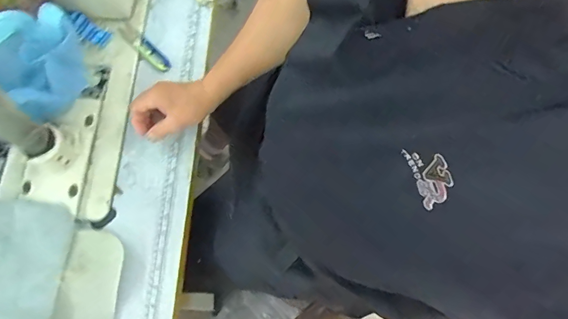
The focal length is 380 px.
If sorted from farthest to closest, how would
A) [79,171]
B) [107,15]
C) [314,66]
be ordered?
[107,15] > [79,171] > [314,66]

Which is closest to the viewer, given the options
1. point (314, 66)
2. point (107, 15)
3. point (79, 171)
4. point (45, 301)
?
point (314, 66)

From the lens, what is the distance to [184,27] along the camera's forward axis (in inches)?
26.46

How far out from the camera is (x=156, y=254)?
55.0cm

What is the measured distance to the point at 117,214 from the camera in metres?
0.561

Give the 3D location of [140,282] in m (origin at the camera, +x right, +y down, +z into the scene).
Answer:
(-0.208, 0.178, 0.535)

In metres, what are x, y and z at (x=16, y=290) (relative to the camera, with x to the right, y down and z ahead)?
(-0.363, 0.178, 0.492)

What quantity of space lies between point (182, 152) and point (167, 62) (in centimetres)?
16.4

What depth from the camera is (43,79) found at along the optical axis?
1.878 feet

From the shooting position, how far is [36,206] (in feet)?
1.778

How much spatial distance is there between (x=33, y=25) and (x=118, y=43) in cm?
14.0

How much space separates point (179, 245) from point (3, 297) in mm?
238

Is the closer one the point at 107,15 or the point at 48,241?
the point at 48,241

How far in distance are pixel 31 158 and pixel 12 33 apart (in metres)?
0.176

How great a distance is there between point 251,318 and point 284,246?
80.3cm

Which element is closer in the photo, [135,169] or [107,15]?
[135,169]

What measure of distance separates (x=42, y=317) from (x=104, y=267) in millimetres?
105

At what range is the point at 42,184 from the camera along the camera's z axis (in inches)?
21.49

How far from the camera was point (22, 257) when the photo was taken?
496mm

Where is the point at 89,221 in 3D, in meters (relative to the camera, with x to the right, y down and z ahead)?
(-0.296, 0.094, 0.559)

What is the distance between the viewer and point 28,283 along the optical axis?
1.641 ft

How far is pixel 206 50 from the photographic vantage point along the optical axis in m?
0.658

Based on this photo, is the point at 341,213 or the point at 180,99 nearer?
the point at 341,213
